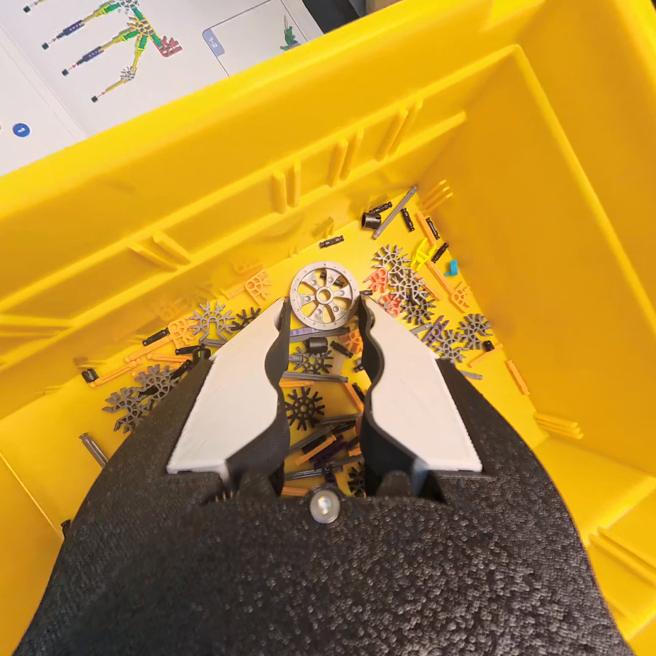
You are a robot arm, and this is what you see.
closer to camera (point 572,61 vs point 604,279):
Point 572,61
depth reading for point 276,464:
0.076 meters
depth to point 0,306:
0.071 meters
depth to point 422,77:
0.082 meters
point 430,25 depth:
0.066 meters
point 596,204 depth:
0.098 meters
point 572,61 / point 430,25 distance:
0.055 meters
